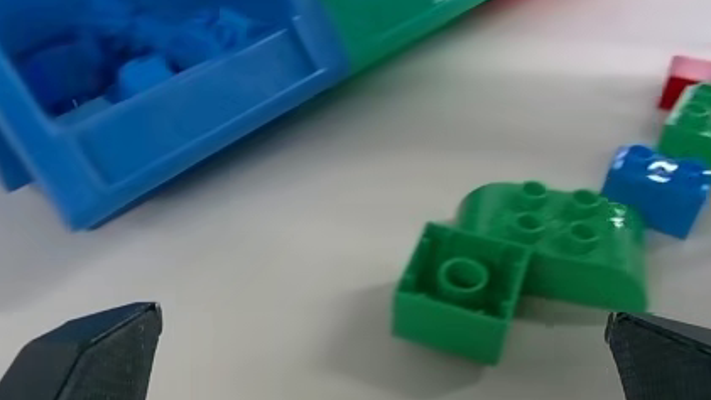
> Planning a pinch grasp on the green block near 456,297: how wide is it?
around 3 cm
> In this image, which is closer: the blue block near 662,188 or the green block near 456,297?
the green block
